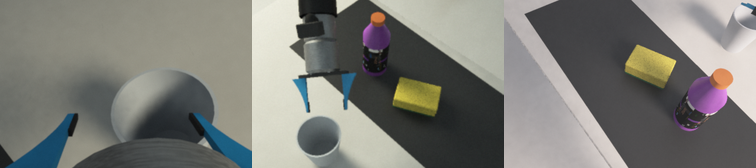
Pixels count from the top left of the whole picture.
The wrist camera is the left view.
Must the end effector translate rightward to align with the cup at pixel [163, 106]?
yes

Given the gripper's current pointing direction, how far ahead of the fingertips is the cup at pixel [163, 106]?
10.0cm

